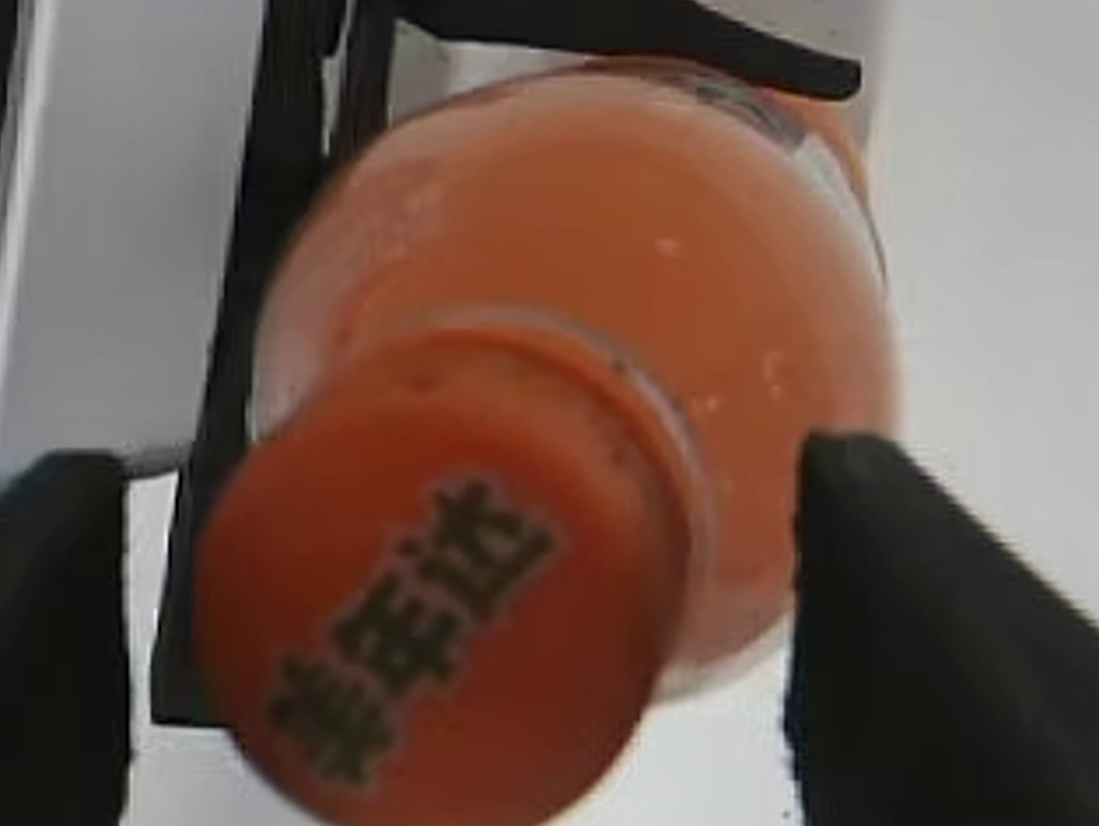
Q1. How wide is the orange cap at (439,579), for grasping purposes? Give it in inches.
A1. 1.3 in

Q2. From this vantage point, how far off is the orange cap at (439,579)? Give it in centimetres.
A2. 10.2 cm

